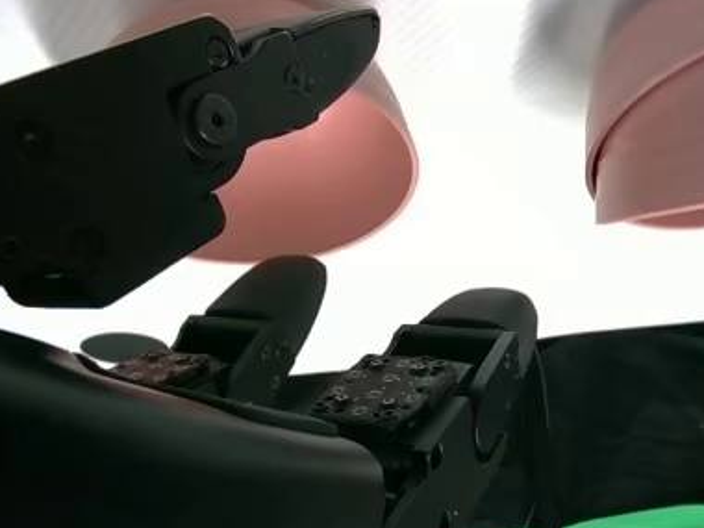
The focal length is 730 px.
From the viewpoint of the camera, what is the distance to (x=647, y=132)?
0.745 feet

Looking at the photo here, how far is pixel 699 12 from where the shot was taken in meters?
0.223

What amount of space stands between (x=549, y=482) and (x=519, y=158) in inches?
24.83

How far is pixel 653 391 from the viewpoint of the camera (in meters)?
0.891

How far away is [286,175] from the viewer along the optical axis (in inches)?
11.59

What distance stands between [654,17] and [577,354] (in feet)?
2.414

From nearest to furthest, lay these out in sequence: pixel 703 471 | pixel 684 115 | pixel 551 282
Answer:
pixel 684 115
pixel 551 282
pixel 703 471

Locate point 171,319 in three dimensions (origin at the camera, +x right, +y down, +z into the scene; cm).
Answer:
(-11.4, 3.6, 47.3)

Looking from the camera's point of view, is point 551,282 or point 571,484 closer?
point 551,282

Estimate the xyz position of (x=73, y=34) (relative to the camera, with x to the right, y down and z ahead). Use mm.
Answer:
(-99, -82, 270)

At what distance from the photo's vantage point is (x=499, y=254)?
447 mm

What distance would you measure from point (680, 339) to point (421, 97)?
71.6cm

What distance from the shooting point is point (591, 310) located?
530 millimetres

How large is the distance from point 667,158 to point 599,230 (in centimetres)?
21.5

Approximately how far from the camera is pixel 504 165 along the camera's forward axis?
36.3 cm

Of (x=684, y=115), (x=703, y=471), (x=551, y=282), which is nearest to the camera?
(x=684, y=115)

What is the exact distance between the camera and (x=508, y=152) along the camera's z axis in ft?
1.162

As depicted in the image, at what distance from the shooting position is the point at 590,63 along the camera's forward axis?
0.304 meters

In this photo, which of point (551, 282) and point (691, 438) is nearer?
point (551, 282)

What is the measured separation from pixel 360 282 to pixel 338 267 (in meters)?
0.025

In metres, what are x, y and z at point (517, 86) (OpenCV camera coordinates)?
(0.072, -0.077, 0.313)
